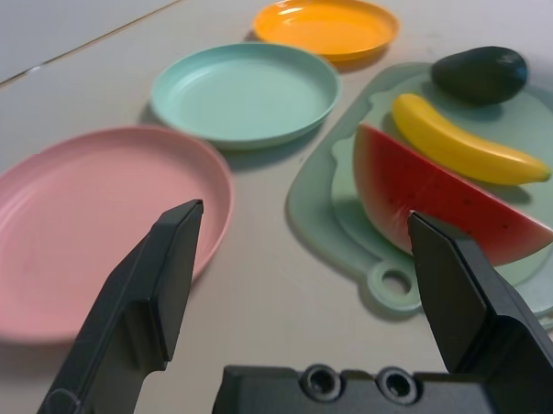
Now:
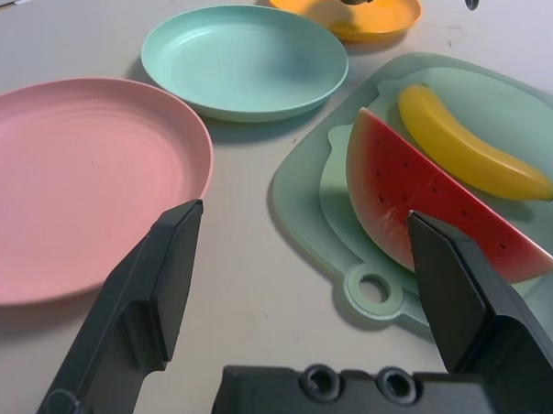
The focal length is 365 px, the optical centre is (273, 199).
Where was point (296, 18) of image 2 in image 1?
[284, 49]
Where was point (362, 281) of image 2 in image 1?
[384, 277]
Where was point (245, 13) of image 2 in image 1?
[236, 50]
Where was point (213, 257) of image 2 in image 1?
[244, 274]
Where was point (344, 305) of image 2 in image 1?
[370, 301]
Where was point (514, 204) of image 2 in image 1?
[513, 190]
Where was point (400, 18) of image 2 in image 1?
[381, 34]
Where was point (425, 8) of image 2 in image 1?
[403, 21]
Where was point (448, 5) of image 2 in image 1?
[424, 15]
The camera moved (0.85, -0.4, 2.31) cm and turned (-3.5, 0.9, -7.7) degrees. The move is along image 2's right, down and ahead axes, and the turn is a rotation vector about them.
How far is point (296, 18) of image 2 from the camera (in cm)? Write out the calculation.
Match in image 1: (284, 49)
Lens distortion: small
Without the rotation = (284, 49) rotated by (3.5, -0.9, 7.7) degrees = (301, 25)
Shift in y = 25 − 18 = 7 px, too small to triangulate
Estimated depth ≈ 40.9 cm
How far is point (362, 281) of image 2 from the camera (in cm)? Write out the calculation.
Match in image 1: (384, 277)
Lens distortion: small
Without the rotation = (384, 277) rotated by (3.5, -0.9, 7.7) degrees = (367, 267)
Shift in y = 267 − 281 = -14 px
Pixels from centre = 267 − 199 = 68 px
Depth = (focal length × move down − pixels from centre × move ahead) / shift = (365 × (-0.4) − 68 × 2.31) / (-14) = (-146 − 157.08) / (-14) = -303.08 / (-14) = 21.6 cm
